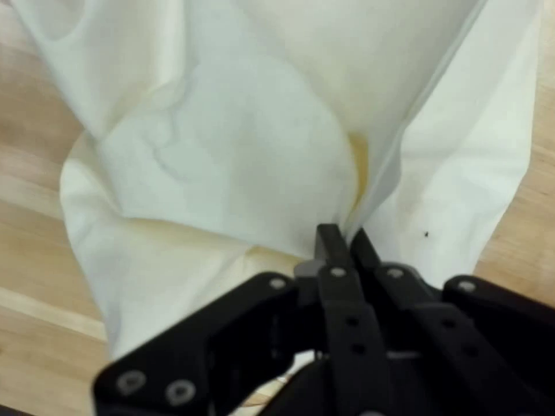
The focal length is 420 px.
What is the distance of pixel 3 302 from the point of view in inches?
16.05

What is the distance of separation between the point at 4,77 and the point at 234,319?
0.287 meters

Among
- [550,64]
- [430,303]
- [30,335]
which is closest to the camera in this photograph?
[430,303]

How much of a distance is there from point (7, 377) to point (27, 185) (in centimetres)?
26.5

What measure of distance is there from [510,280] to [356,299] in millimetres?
286

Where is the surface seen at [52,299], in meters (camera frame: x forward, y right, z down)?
(0.402, -0.216, 0.088)

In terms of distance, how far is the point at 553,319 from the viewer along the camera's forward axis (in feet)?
0.353

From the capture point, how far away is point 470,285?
0.119m

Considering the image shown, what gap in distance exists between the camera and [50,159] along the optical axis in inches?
12.66

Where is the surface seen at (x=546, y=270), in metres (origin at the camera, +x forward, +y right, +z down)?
(0.334, 0.208, 0.049)

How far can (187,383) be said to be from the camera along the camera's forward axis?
8.4 centimetres

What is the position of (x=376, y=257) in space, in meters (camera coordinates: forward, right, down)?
(0.140, 0.032, 0.016)

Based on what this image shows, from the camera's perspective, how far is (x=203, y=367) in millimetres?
88

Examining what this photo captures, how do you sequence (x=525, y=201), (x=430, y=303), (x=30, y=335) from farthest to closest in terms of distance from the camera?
(x=30, y=335) → (x=525, y=201) → (x=430, y=303)

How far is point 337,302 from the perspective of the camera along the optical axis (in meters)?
0.105

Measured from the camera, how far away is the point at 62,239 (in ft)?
1.195

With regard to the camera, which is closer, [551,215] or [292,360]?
[292,360]

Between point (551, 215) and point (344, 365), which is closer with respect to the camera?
point (344, 365)

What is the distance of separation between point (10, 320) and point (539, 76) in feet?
1.627

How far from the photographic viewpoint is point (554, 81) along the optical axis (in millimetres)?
265

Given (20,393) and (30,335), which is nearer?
(30,335)

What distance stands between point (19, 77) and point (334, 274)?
0.917 feet

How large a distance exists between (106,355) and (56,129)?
24.7 centimetres
